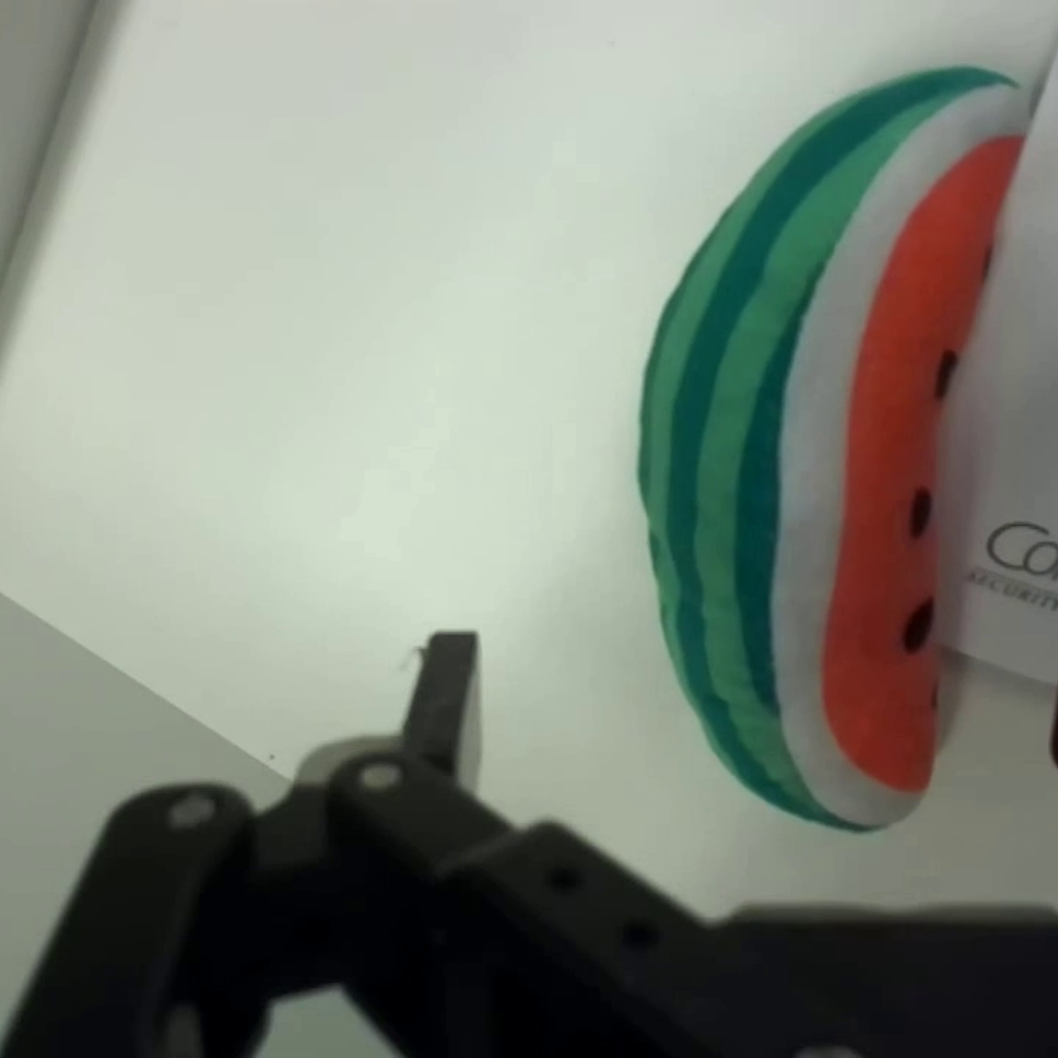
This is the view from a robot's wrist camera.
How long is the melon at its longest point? roughly 12 centimetres
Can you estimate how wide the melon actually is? roughly 5 centimetres
